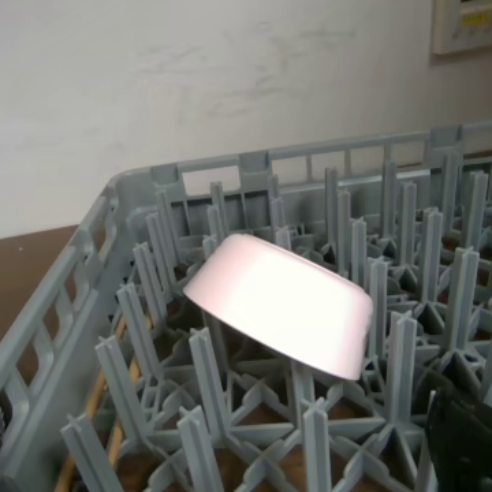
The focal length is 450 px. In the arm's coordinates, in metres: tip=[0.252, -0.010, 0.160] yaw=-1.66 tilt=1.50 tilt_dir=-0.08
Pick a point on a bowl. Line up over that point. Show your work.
Bowl: pixel (276, 295)
Spot straight below the gripper: below the picture
Error right in the picture: about 0.024 m
Error up in the picture: about 0.131 m
Picture right, in the arm's axes = (cos(yaw), sin(yaw)) = (cos(-1.66), sin(-1.66)) = (-0.089, -0.996)
Picture up, in the arm's axes = (-sin(yaw), cos(yaw)) = (0.996, -0.089)
Move = error right * picture right + error up * picture up = 0.024 * (-0.089, -0.996) + 0.131 * (0.996, -0.089) = (0.128, -0.036) m
New position = tip + move = (0.252, -0.010) + (0.128, -0.036) = (0.380, -0.046) m
Length of the move = sqrt(0.128^2 + (-0.036)^2) = 0.133 m
Already lined up (within 0.02 m)? 0.133 >= 0.02, so no
